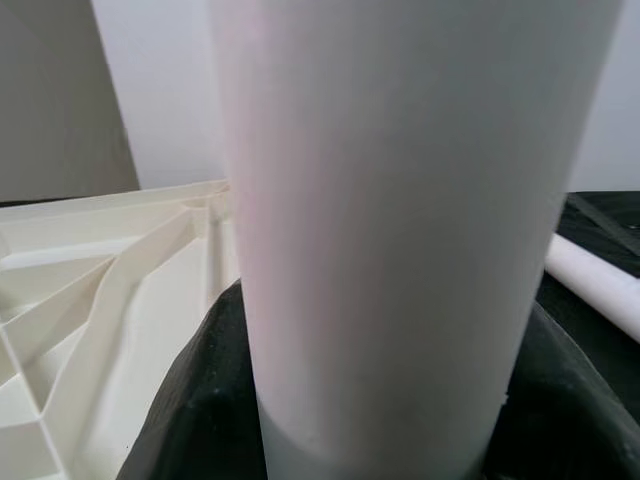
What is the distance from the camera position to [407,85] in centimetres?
4.0

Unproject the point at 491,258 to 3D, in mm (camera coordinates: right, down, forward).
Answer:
(22, 3, 51)

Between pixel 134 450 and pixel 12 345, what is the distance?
25.6 cm

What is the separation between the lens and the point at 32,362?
0.245 m

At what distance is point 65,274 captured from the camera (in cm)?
33.1

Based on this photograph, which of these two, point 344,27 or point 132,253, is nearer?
point 344,27

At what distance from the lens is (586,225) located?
0.411 meters

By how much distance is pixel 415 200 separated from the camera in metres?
0.045

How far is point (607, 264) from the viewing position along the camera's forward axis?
12.83 inches

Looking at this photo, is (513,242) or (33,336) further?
(33,336)

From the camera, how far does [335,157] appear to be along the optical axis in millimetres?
44

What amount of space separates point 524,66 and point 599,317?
1.120 ft

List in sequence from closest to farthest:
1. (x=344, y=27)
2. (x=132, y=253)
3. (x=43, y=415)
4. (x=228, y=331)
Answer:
(x=344, y=27)
(x=228, y=331)
(x=43, y=415)
(x=132, y=253)

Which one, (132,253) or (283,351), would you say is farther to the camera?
(132,253)

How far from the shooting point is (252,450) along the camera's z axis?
6.1 cm

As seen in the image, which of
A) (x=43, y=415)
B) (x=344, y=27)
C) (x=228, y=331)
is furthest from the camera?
(x=43, y=415)

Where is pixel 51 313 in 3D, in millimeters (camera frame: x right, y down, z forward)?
(-190, 55, 282)

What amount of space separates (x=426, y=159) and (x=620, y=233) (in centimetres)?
44.4

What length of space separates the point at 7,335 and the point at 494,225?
0.304m

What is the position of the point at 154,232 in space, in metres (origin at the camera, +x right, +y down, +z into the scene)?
(-0.156, -0.002, 0.376)

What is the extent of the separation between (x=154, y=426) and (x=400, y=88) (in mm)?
54

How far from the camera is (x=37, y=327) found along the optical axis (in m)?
0.269

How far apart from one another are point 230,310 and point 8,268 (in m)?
0.348
